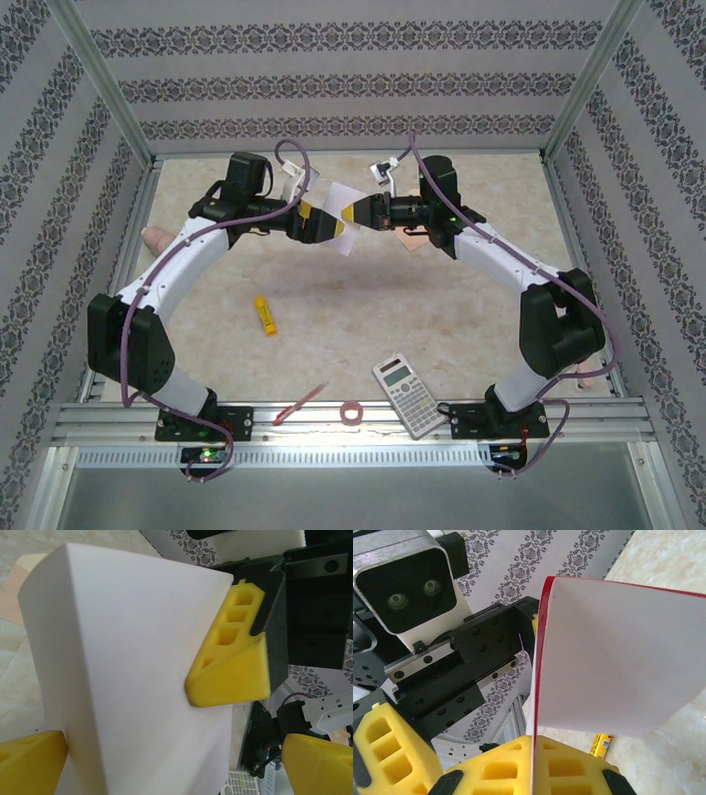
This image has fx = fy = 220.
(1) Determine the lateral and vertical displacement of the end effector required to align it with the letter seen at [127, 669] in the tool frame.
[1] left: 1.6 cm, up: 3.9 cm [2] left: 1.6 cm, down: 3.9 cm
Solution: [1]
